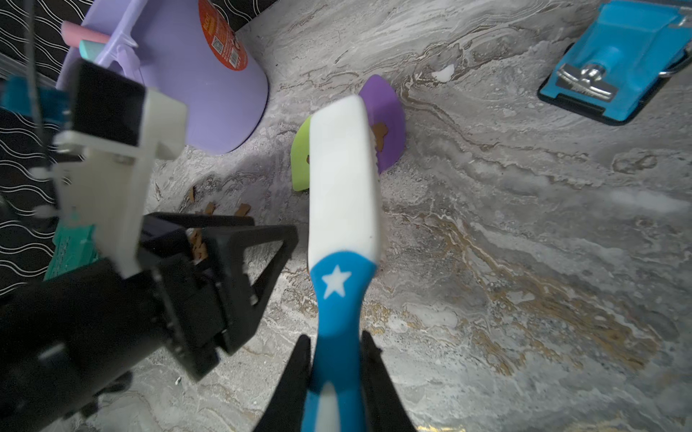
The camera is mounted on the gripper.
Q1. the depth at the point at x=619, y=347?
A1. approx. 0.147 m

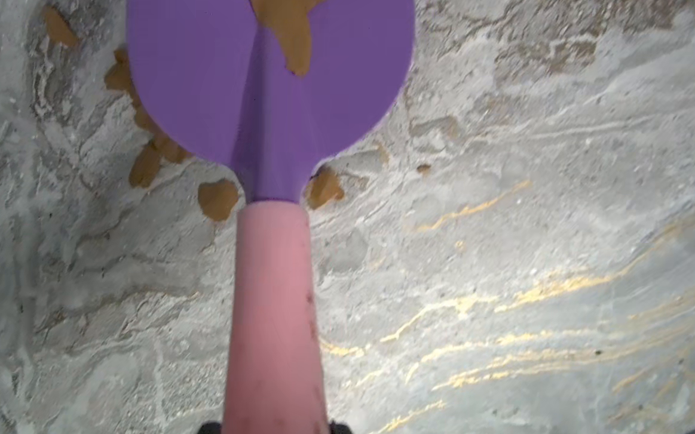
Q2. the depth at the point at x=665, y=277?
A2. approx. 0.243 m

